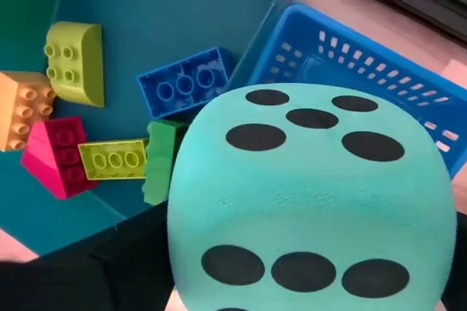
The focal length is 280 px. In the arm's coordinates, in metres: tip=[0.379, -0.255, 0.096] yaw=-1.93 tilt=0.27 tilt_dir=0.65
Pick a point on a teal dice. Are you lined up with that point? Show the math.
Teal dice: at (313, 214)
Going straight down, the gripper lands at: (301, 204)
Gap right in the image ~ 0.008 m
Gap up in the image ~ 0.013 m (as if seen from straight overhead; perspective puts the point's pixel below the landing spot)
Image right, in the arm's axes = (cos(yaw), sin(yaw)) = (cos(-1.93), sin(-1.93)) = (-0.352, -0.936)
Image up, in the arm's axes = (-sin(yaw), cos(yaw)) = (0.936, -0.352)
Move = gap right * image right + gap up * image up = 0.008 * (-0.352, -0.936) + 0.013 * (0.936, -0.352) = (0.009, -0.012) m
Goal = tip + move = (0.379, -0.255) + (0.009, -0.012) = (0.388, -0.267) m
Length of the move = sqrt(0.009**2 + (-0.012)**2) = 0.015 m
Lined up (within 0.02 m)? 0.015 < 0.02, so yes
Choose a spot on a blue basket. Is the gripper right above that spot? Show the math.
Blue basket: at (319, 53)
Going straight down, the gripper lands at: (301, 204)
Gap right in the image ~ -0.002 m
Gap up in the image ~ 0.069 m
Image right, in the arm's axes = (cos(yaw), sin(yaw)) = (cos(-1.93), sin(-1.93)) = (-0.352, -0.936)
Image up, in the arm's axes = (-sin(yaw), cos(yaw)) = (0.936, -0.352)
Move = gap right * image right + gap up * image up = -0.002 * (-0.352, -0.936) + 0.069 * (0.936, -0.352) = (0.065, -0.022) m
Goal = tip + move = (0.379, -0.255) + (0.065, -0.022) = (0.444, -0.277) m
Length of the move = sqrt(0.065**2 + (-0.022)**2) = 0.069 m
Lined up (within 0.02 m)? 0.069 >= 0.02, so no
